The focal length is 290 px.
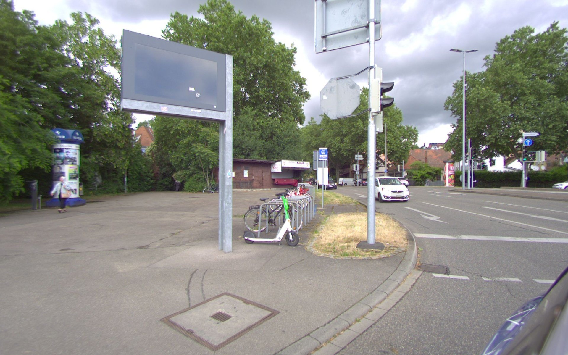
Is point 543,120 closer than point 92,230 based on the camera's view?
No

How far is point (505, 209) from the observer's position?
39.9 ft

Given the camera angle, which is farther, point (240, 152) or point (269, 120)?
point (269, 120)

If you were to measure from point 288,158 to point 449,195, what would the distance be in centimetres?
1535

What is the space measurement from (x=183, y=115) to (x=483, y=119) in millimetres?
42259

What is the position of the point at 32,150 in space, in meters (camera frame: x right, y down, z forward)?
(-12.35, -1.12, 14.63)

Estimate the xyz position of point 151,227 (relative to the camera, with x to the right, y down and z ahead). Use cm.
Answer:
(-394, 158, 899)

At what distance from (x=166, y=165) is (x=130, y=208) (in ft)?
71.2

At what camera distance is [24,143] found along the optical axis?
13.8 meters

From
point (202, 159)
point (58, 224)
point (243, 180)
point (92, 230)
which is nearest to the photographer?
point (92, 230)

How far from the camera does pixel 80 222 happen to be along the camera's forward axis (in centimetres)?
982

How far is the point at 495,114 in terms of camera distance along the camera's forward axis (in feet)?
115

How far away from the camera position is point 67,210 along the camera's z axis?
13.4 metres

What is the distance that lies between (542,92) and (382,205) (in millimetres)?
35446

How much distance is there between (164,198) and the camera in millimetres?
20057

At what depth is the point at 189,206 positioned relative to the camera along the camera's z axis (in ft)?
51.8

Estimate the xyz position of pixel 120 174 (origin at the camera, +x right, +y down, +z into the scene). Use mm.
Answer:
(-14330, 33, 26385)

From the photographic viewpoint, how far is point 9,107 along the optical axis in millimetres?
14041

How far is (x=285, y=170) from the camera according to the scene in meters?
30.3

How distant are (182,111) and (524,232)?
9.09 meters

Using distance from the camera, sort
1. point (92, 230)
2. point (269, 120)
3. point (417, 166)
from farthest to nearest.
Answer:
point (417, 166) > point (269, 120) > point (92, 230)

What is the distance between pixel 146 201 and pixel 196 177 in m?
6.86

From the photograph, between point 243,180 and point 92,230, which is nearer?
point 92,230
